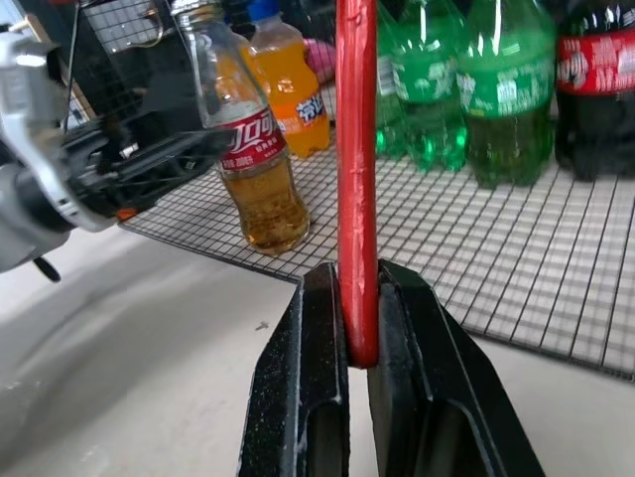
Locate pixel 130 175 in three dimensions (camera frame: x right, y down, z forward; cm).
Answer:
(-11.0, -3.8, 23.0)

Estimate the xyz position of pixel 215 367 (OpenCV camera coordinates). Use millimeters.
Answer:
(-62, 80, 245)

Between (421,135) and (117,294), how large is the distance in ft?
0.991

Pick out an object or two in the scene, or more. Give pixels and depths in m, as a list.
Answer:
- opener [355,149]: 0.077 m

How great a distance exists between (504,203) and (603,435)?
176 mm

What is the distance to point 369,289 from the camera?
75mm

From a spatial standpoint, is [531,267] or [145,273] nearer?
[531,267]

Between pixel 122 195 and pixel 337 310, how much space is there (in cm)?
20.8

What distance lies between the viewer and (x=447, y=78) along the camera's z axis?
0.291 m

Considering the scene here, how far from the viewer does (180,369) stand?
0.826 ft

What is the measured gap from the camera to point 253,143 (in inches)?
10.34

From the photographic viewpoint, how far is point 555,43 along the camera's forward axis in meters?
0.240

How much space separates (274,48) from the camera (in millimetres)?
381

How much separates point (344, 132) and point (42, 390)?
309 mm

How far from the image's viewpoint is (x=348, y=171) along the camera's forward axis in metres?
0.077

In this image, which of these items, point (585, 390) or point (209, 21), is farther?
point (209, 21)

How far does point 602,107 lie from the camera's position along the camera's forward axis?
0.801ft

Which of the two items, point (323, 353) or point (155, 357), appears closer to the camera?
point (323, 353)
